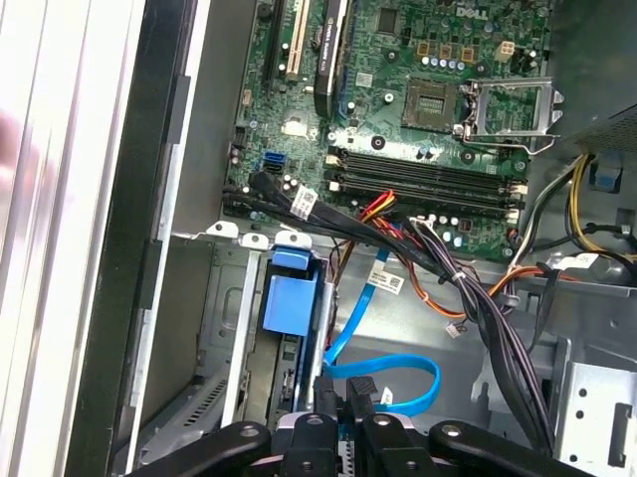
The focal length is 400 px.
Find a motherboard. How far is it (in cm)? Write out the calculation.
Location: (416, 98)
Endpoints: (245, 79), (544, 135)
Apparent size = √((544 − 245)² + (135 − 79)²) = 304 px
Actual size ≈ 24.3 cm
Distance from the camera = focal length × actual size ÷ apparent size = 400 × 24.3 ÷ 304 = 32.0 cm
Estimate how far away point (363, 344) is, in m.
0.341
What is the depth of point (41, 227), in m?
0.356
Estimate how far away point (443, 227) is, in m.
0.320
